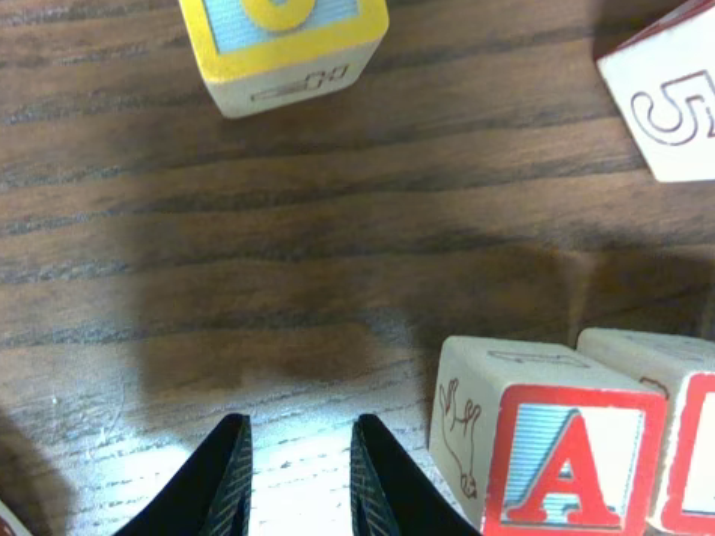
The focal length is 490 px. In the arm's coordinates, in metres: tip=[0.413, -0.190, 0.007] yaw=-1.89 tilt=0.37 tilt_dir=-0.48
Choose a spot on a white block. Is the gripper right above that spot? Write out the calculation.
White block: at (690, 74)
Spot straight below the gripper: (288, 408)
Offset right in the image ≈ 0.068 m
Offset up in the image ≈ 0.069 m
Image right, in the arm's axes = (cos(yaw), sin(yaw)) = (cos(-1.89), sin(-1.89)) = (-0.314, -0.949)
Image up, in the arm's axes = (-sin(yaw), cos(yaw)) = (0.949, -0.314)
Move = offset right * image right + offset up * image up = 0.068 * (-0.314, -0.949) + 0.069 * (0.949, -0.314) = (0.044, -0.086) m
New position = tip + move = (0.413, -0.190) + (0.044, -0.086) = (0.457, -0.276) m
Length of the move = sqrt(0.044^2 + (-0.086)^2) = 0.097 m
Lined up (within 0.02 m)? 0.097 >= 0.02, so no
